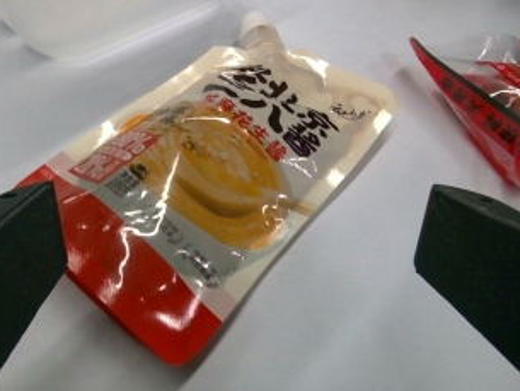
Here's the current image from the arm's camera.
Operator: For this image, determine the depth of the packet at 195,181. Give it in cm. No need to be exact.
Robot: Roughly 13 cm.
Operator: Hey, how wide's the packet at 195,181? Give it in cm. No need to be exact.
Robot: Roughly 9 cm.
